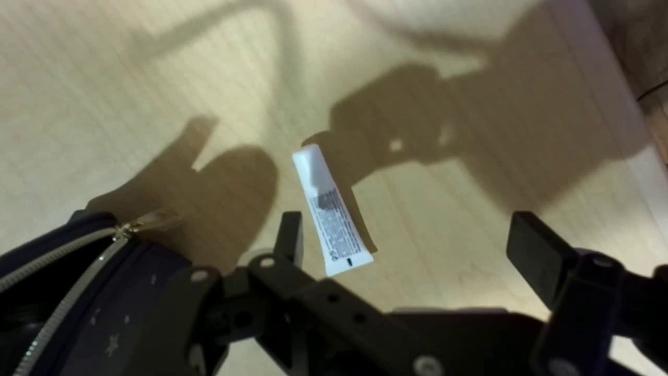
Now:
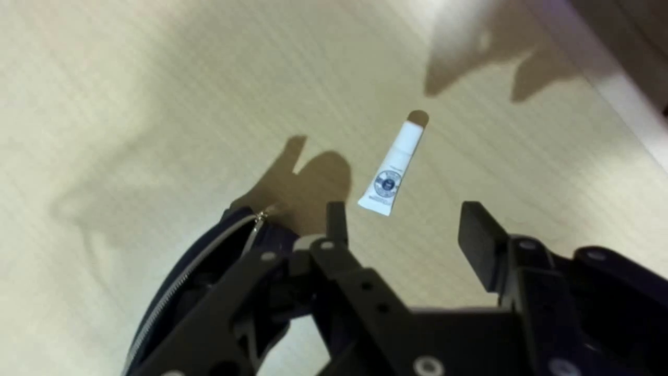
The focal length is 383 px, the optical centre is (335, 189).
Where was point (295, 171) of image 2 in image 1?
[196, 167]
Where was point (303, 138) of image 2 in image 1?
[214, 120]
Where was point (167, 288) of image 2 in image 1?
out of view
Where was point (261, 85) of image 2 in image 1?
[156, 30]
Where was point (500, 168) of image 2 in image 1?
[475, 200]
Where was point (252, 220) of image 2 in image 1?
[109, 237]
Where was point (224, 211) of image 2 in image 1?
[75, 211]
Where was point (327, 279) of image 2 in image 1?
on the gripper
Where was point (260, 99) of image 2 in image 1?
[153, 51]
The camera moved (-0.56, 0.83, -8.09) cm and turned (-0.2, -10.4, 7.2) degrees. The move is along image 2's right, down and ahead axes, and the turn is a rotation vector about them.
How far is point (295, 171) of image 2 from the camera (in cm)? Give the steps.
In image 1: (196, 167)
Lens distortion: small
With the camera's turn undone = (196, 167) rotated by (0.2, 10.4, -7.2) degrees = (269, 179)
Shift in x = 269 - 295 = -26 px
Pixels from centre = 269 - 335 = -66 px
Depth = (focal length * move right - pixels from centre * move ahead) / shift = (383 * (-0.56) - (-66) * (-8.09)) / (-26) = (-214.48 - 533.94) / (-26) = -748.42 / (-26) = 28.8 cm
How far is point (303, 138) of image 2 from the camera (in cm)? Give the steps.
In image 1: (214, 120)
Lens distortion: small
With the camera's turn undone = (214, 120) rotated by (0.2, 10.4, -7.2) degrees = (280, 132)
Shift in x = 280 - 303 = -23 px
Pixels from centre = 280 - 335 = -55 px
Depth = (focal length * move right - pixels from centre * move ahead) / shift = (383 * (-0.56) - (-55) * (-8.09)) / (-23) = (-214.48 - 444.95) / (-23) = -659.43 / (-23) = 28.7 cm
